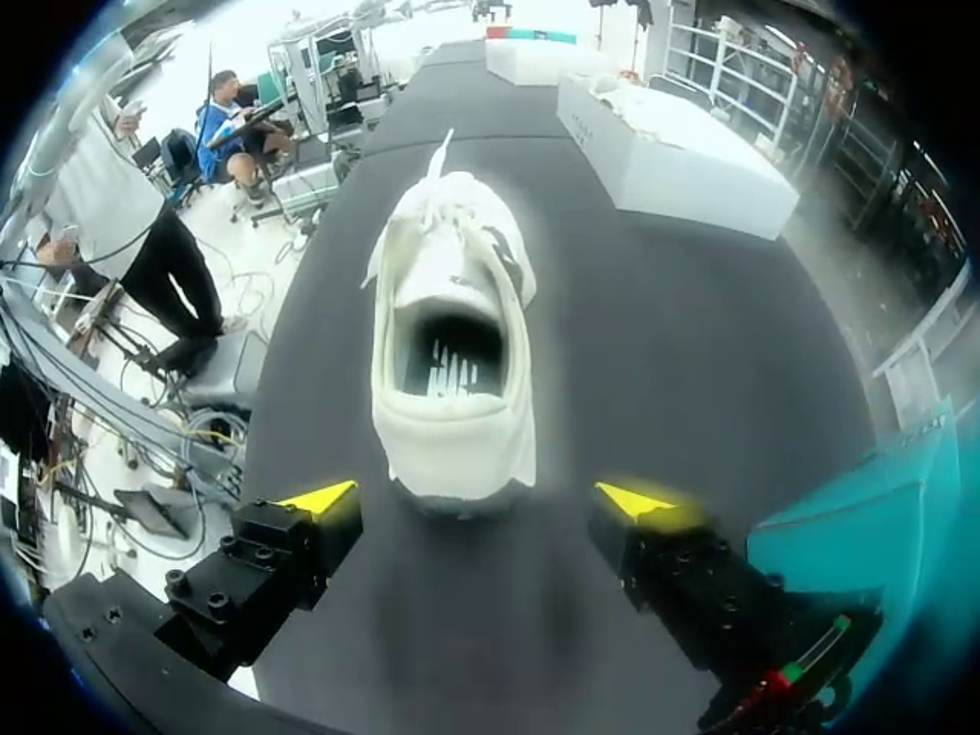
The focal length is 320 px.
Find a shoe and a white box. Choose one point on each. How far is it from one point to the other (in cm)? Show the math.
Shoe: at (450, 267), depth ≈ 15.7 cm
White box: at (689, 169), depth ≈ 25.0 cm
Gap across the image ≈ 30.0 cm
Depth gap = 25.0 − 15.7 = 9.3 cm
Total distance = √(gap across the image² + depth gap²) = √(30.0² + 9.3²) = 31.4 cm
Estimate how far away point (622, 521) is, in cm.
7.5
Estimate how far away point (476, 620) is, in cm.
15.3
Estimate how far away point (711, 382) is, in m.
0.216
